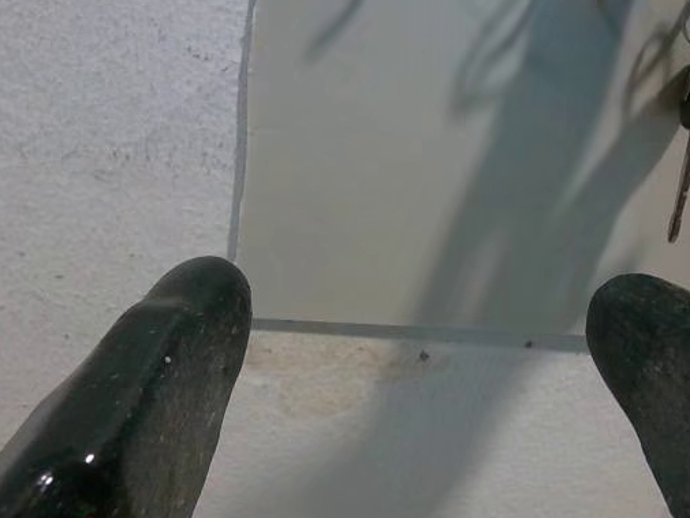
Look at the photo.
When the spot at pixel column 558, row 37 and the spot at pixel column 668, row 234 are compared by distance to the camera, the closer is the spot at pixel column 558, row 37.
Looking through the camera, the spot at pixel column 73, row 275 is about 24.2 cm away.
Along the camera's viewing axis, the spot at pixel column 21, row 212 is 22.8 cm out.
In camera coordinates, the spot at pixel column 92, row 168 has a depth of 22.3 cm.
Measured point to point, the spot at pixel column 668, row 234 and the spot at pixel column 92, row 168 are 25.3 cm apart.
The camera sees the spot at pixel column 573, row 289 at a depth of 26.3 cm.
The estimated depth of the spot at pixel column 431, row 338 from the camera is 27.2 cm.
